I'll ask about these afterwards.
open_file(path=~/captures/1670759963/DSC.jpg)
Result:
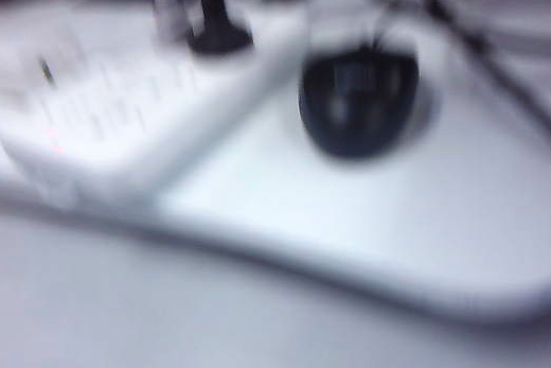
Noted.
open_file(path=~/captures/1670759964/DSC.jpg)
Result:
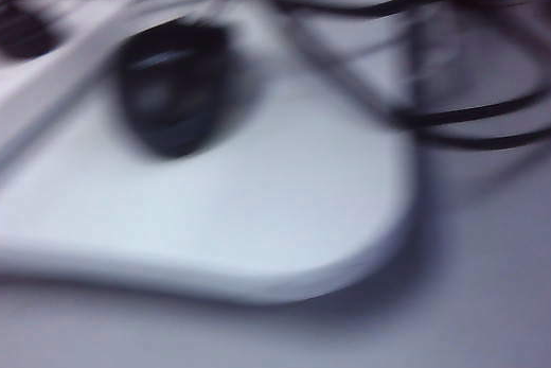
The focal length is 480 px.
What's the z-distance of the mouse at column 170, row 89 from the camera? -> The mouse at column 170, row 89 sits about 215 mm away.
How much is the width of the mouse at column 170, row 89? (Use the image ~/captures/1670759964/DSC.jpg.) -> 58 mm, roughly.
